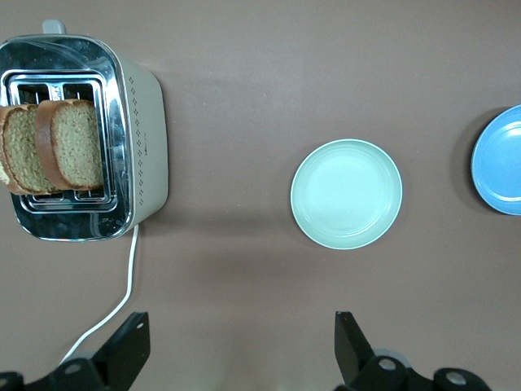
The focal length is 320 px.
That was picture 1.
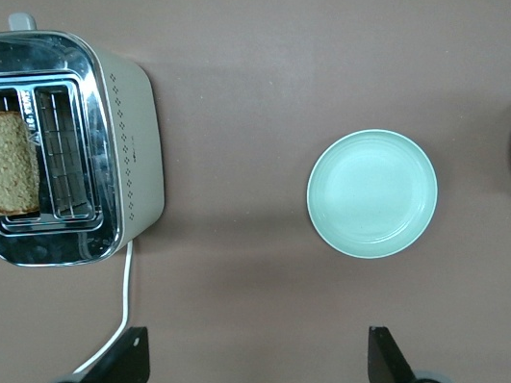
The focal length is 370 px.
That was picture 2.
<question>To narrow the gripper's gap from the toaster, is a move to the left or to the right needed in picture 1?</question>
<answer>left</answer>
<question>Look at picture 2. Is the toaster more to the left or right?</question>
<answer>left</answer>
